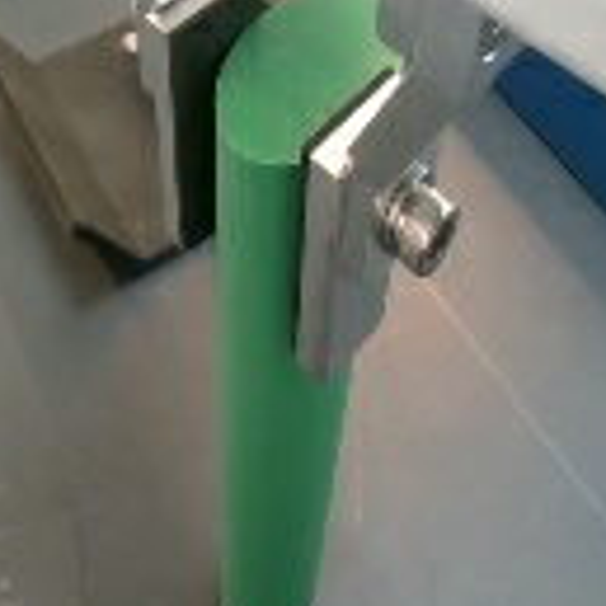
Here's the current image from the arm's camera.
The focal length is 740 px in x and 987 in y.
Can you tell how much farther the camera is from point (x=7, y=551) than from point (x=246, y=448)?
About 2.9 inches
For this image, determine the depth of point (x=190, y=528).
About 10.1 inches
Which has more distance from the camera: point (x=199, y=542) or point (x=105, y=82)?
Point (x=105, y=82)
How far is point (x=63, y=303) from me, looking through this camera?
About 11.9 inches
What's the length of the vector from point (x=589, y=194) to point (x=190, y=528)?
About 8.7 inches
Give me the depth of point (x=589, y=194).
About 14.1 inches
